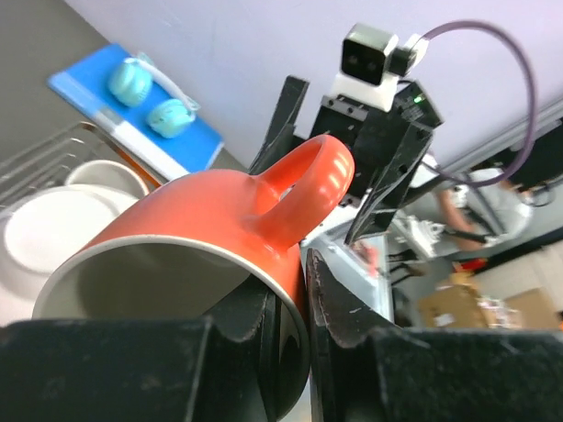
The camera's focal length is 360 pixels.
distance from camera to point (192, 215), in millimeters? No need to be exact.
103 mm
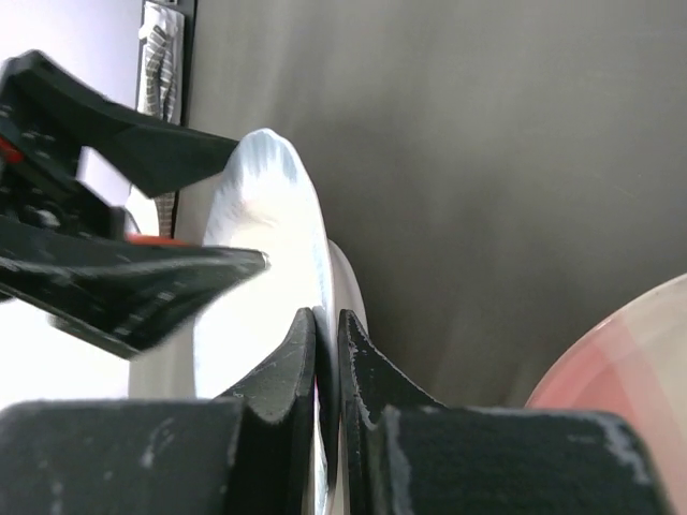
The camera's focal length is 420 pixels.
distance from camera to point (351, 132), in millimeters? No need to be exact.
213 mm
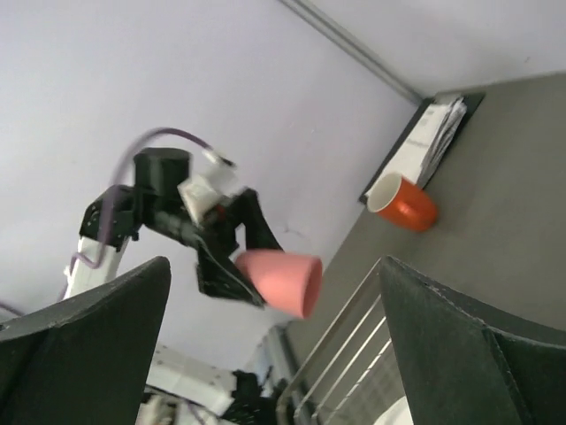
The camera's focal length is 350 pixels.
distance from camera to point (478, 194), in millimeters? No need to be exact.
560 mm
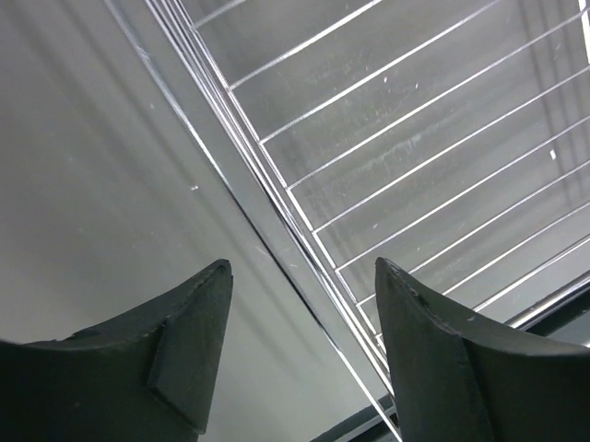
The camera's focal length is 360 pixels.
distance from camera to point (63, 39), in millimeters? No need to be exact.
173 mm
